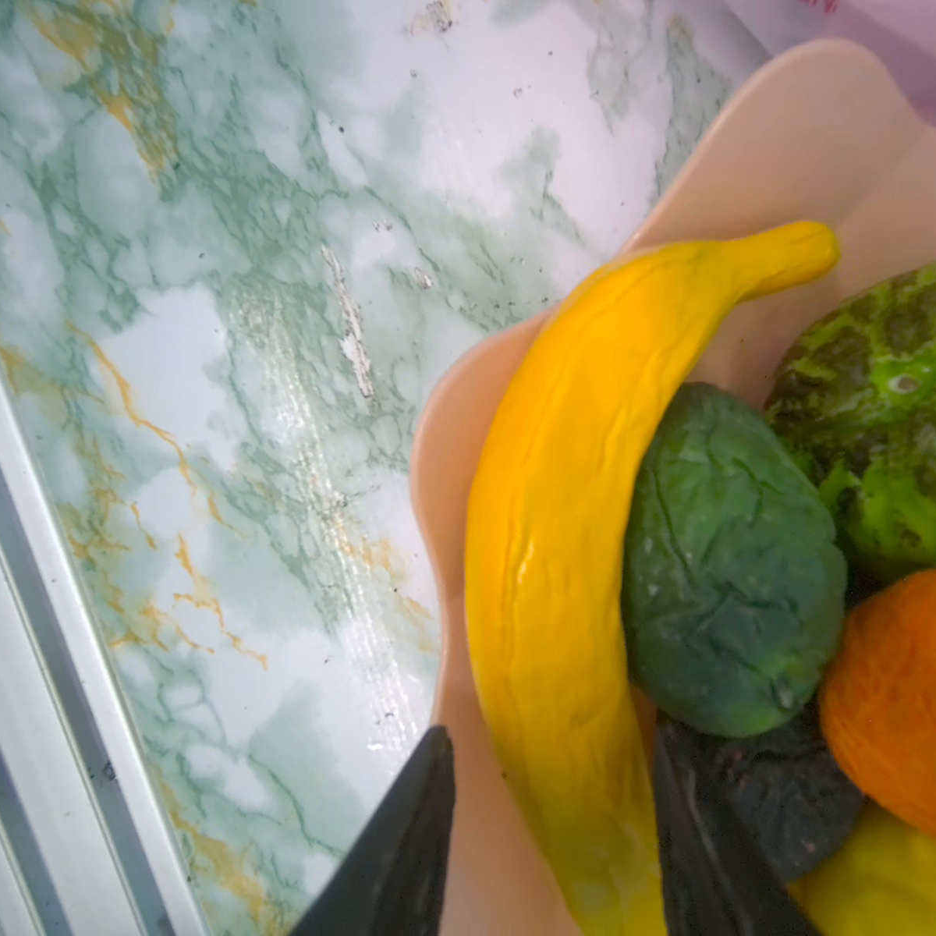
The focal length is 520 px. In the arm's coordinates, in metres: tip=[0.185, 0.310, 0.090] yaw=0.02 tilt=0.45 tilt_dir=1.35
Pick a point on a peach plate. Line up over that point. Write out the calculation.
Peach plate: pixel (797, 138)
Spot straight below the gripper: (541, 756)
Offset right in the picture: about 0.054 m
Offset up in the picture: about 0.113 m
Picture right, in the arm's axes = (cos(yaw), sin(yaw)) = (cos(0.02), sin(0.02)) = (1.000, 0.020)
Picture up, in the arm's axes = (-sin(yaw), cos(yaw)) = (-0.020, 1.000)
Move = offset right * picture right + offset up * picture up = 0.054 * (1.000, 0.020) + 0.113 * (-0.020, 1.000) = (0.052, 0.114) m
Goal = tip + move = (0.185, 0.310) + (0.052, 0.114) = (0.237, 0.424) m
Distance to move = sqrt(0.052^2 + 0.114^2) = 0.125 m
Already lined up (within 0.02 m)? 0.125 >= 0.02, so no
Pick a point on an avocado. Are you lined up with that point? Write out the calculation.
Avocado: pixel (725, 558)
Spot straight below the gripper: (541, 756)
Offset right in the picture: about 0.036 m
Offset up in the picture: about 0.033 m
Picture right, in the arm's axes = (cos(yaw), sin(yaw)) = (cos(0.02), sin(0.02)) = (1.000, 0.020)
Picture up, in the arm's axes = (-sin(yaw), cos(yaw)) = (-0.020, 1.000)
Move = offset right * picture right + offset up * picture up = 0.036 * (1.000, 0.020) + 0.033 * (-0.020, 1.000) = (0.035, 0.034) m
Goal = tip + move = (0.185, 0.310) + (0.035, 0.034) = (0.220, 0.344) m
Distance to move = sqrt(0.035^2 + 0.034^2) = 0.049 m
Lined up (within 0.02 m)? 0.049 >= 0.02, so no
